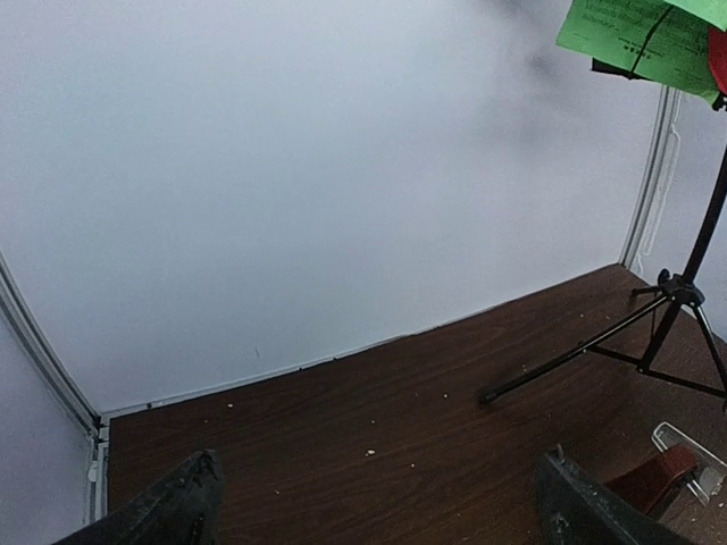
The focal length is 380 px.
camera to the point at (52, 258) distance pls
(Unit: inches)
13.8 inches

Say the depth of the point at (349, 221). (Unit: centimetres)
49.3 centimetres

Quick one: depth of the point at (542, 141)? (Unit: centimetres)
54.8 centimetres

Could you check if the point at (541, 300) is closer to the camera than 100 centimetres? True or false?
true

